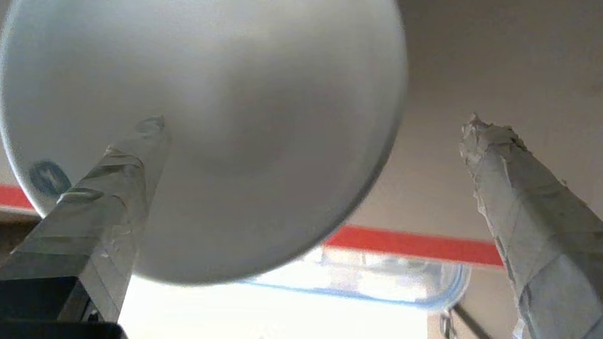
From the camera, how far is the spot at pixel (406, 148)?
Approximately 16.7 centimetres.
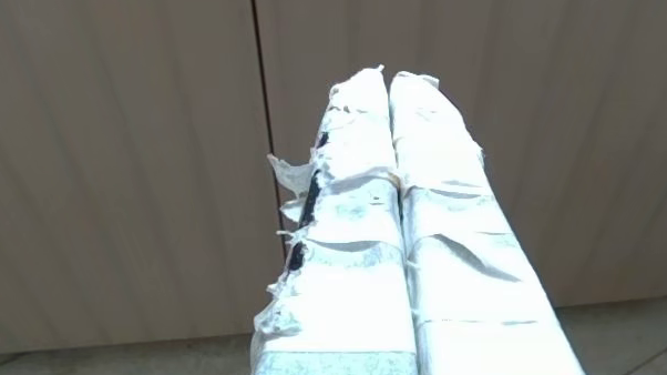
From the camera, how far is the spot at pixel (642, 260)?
Approximately 72.9 centimetres.
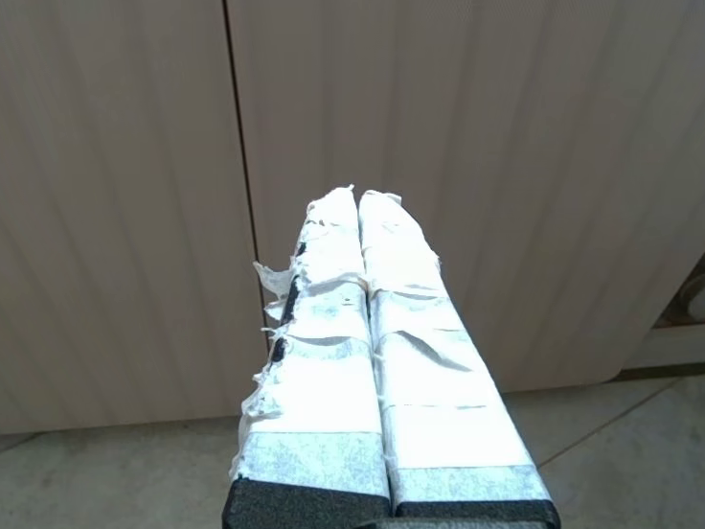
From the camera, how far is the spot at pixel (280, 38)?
Approximately 37.6 centimetres.
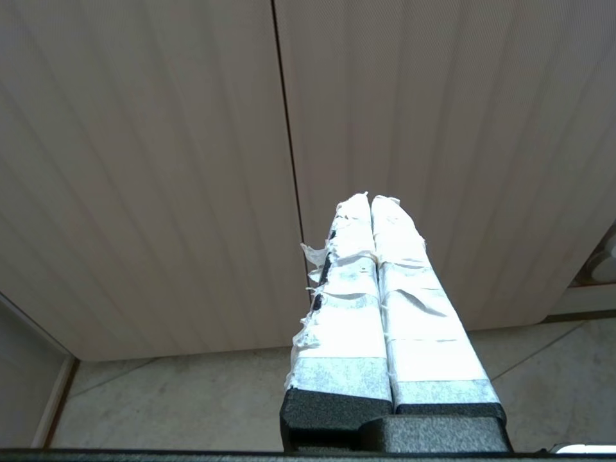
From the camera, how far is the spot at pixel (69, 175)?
Approximately 45.0 centimetres.
